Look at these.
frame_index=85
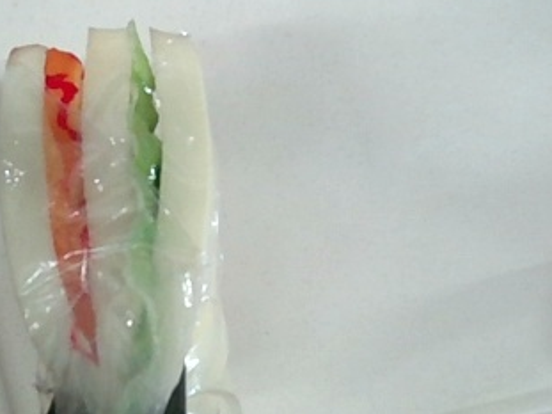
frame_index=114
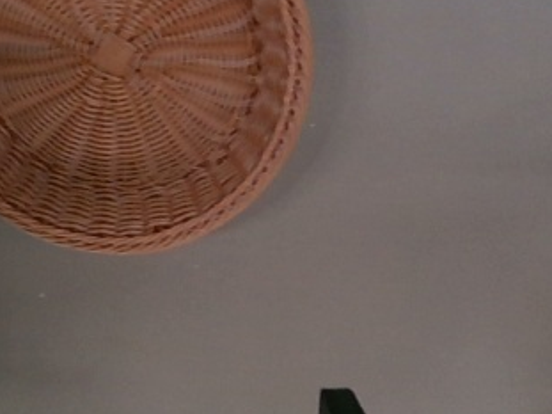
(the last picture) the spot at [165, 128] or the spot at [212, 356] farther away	spot at [212, 356]
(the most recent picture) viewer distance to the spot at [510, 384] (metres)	0.652
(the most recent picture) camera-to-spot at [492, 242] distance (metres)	0.600
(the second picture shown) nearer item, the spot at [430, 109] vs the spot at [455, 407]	spot at [430, 109]
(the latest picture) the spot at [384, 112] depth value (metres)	0.554
